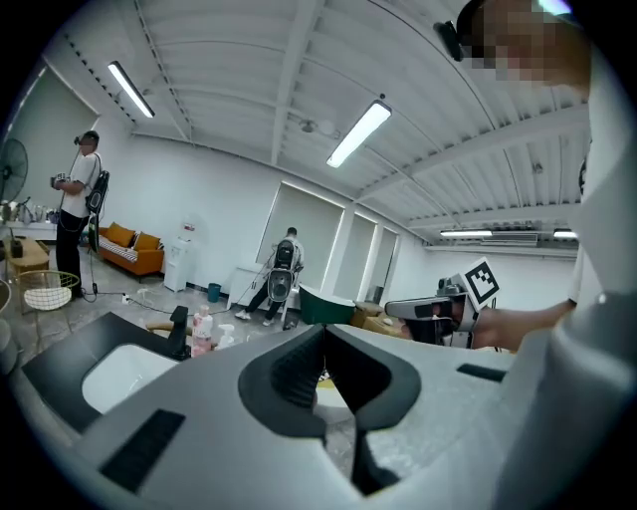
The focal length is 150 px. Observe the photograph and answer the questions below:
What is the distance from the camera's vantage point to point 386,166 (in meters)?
1.92

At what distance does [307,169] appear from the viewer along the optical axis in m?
2.55

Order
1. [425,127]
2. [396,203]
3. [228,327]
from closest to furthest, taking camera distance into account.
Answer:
1. [228,327]
2. [425,127]
3. [396,203]

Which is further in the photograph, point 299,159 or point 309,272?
point 309,272

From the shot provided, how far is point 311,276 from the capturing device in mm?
2940

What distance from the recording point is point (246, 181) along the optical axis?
2379mm

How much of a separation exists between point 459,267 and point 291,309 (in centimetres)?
408.4

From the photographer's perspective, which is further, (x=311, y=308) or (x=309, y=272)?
(x=309, y=272)

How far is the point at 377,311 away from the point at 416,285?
6.954 feet

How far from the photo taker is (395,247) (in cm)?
363.2

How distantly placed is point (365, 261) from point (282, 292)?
2150 millimetres

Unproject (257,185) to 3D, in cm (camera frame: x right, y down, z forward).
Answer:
(-112.9, -119.4, 245.3)

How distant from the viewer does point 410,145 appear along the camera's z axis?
4.541 ft

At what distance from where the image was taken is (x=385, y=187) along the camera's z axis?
218.7 centimetres

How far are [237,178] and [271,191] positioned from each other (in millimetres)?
655

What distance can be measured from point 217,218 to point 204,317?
2.44 m

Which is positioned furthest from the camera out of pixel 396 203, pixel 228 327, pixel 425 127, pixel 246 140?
pixel 396 203

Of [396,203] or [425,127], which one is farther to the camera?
[396,203]

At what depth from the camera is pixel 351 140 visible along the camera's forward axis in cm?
129.9

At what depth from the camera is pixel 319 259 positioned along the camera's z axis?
9.801ft

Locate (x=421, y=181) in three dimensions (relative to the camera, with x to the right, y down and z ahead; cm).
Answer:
(152.4, -106.5, 189.8)

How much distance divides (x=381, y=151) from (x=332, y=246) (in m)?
1.92

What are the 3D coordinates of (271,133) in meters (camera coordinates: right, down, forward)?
(-0.722, -1.742, 1.819)
